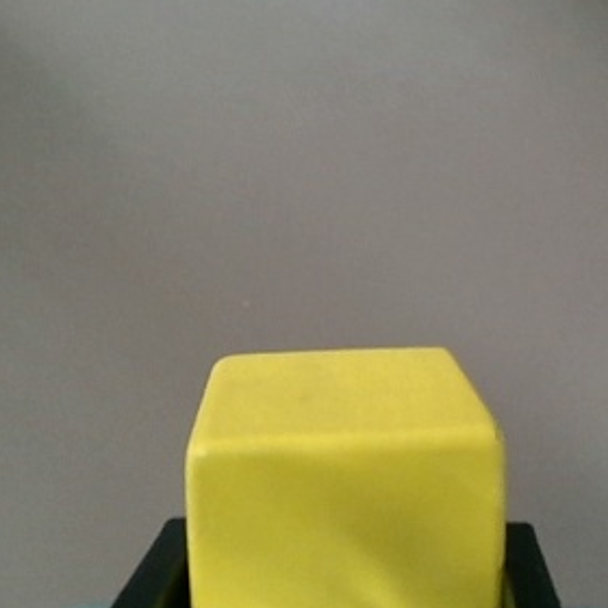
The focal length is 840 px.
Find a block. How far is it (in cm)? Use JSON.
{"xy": [342, 470], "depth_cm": 13.1}
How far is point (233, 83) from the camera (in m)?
0.534
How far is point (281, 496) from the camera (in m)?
0.130
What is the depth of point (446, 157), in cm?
53.6
